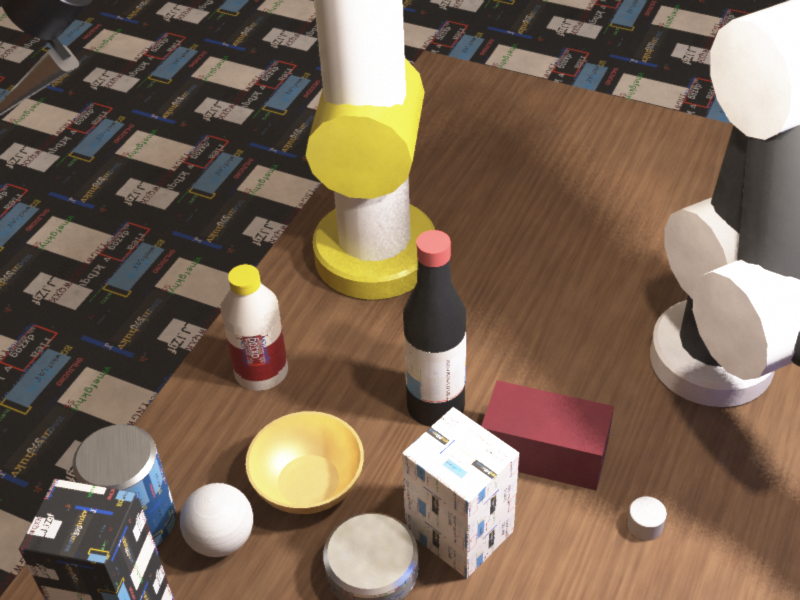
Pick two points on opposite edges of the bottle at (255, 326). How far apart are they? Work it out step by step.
Actual size ≈ 5.6 cm
Edges: (225, 331), (280, 322)
Size in pixels = √((280 − 225)² + (331 − 322)²) = 56 px
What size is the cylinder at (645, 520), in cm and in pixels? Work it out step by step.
Actual size ≈ 3.9 cm
Edges: (641, 538), (651, 497)
Size in pixels = √((651 − 641)² + (538 − 497)²) = 42 px
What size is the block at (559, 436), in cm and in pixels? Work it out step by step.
Actual size ≈ 11.8 cm
Edges: (484, 419), (606, 448)
Size in pixels = √((606 − 484)² + (448 − 419)²) = 125 px
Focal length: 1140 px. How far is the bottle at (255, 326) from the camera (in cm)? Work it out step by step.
Depth = focal length × actual size / size in pixels = 1140 × 5.6 / 56 = 114.0 cm
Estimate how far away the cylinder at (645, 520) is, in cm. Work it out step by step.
Depth = focal length × actual size / size in pixels = 1140 × 3.9 / 42 = 105.9 cm
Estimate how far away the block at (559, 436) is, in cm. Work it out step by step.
Depth = focal length × actual size / size in pixels = 1140 × 11.8 / 125 = 107.6 cm
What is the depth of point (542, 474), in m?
1.109
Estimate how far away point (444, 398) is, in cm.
112.8
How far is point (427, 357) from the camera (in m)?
1.083
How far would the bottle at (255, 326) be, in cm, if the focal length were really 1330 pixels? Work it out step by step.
Depth = focal length × actual size / size in pixels = 1330 × 5.6 / 56 = 133.0 cm
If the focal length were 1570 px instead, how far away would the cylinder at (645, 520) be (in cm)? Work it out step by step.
Depth = focal length × actual size / size in pixels = 1570 × 3.9 / 42 = 145.8 cm
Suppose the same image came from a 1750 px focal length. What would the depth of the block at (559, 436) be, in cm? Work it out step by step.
Depth = focal length × actual size / size in pixels = 1750 × 11.8 / 125 = 165.2 cm
